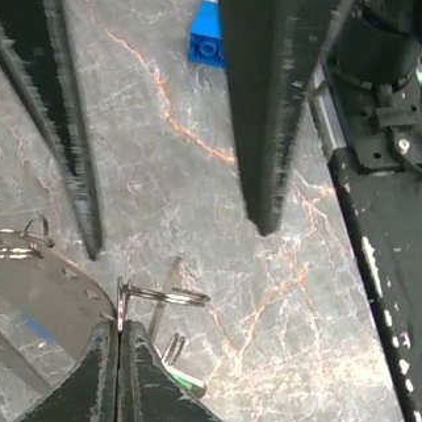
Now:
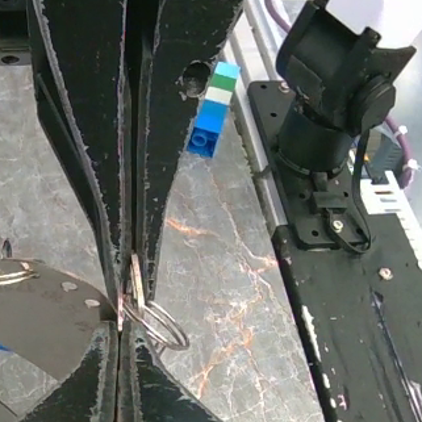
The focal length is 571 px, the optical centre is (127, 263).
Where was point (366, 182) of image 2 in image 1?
out of view
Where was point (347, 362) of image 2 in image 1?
[412, 297]
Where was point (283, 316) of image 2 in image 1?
[341, 249]
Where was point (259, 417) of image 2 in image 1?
[315, 359]
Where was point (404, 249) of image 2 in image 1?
out of view
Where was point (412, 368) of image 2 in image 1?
out of view
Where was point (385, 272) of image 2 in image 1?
out of view
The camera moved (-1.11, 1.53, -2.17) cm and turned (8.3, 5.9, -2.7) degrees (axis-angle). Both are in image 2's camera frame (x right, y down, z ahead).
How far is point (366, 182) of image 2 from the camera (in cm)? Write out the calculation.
In image 1: out of view, so can't triangulate
Depth by eye ~ 52.2 cm
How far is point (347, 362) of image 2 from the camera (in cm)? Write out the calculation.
In image 1: (412, 297)
Lens distortion: small
Without the rotation = (412, 297) rotated by (-8.3, -5.9, 2.7) degrees = (343, 390)
Disparity in y = 390 - 362 = 28 px
Pixels from centre = 390 - 263 = 127 px
Depth = (focal length * move down - pixels from centre * move ahead) / disparity = (571 * 1.53 - 127 * (-2.17)) / 28 = (873.63 - (-275.59)) / 28 = 1149.22 / 28 = 41.0 cm
